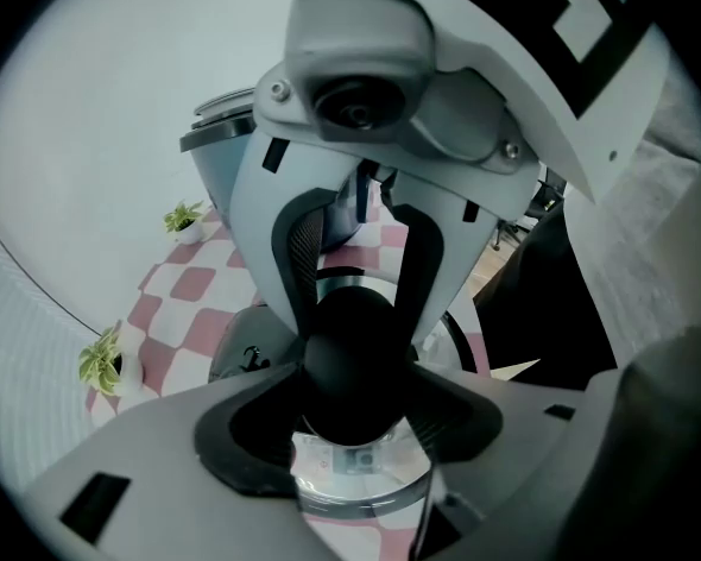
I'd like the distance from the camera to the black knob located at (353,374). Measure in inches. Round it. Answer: 3
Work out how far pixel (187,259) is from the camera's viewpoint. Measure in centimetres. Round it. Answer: 27
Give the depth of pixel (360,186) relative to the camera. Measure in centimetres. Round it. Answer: 21
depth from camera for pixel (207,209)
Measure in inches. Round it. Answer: 15
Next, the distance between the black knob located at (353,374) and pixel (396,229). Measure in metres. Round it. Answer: 0.28
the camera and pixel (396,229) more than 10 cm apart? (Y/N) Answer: Y.
